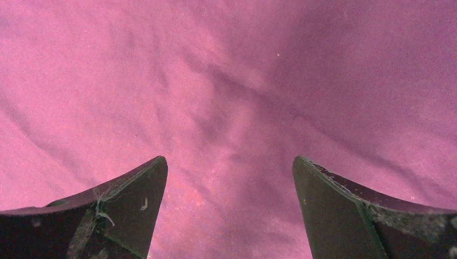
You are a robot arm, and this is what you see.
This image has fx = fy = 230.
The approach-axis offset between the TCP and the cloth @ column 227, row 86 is 8.5 cm.
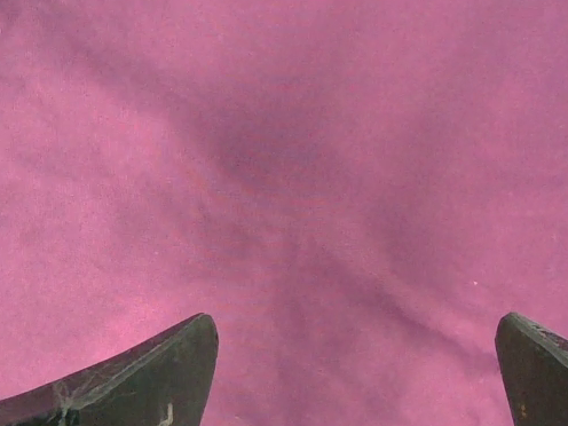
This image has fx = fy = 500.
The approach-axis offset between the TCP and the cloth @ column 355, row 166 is 13.2 cm.
